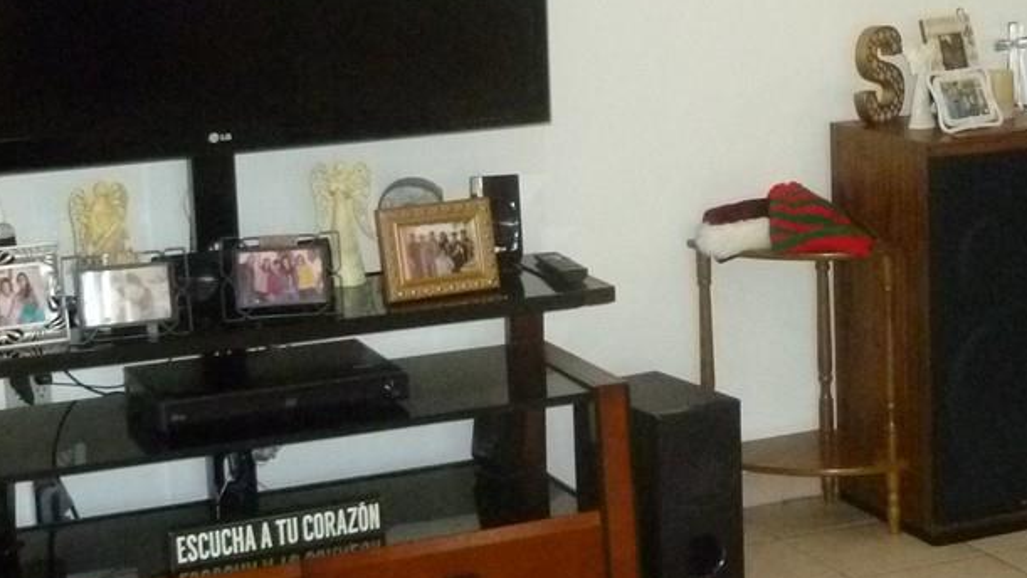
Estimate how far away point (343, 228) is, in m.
4.03
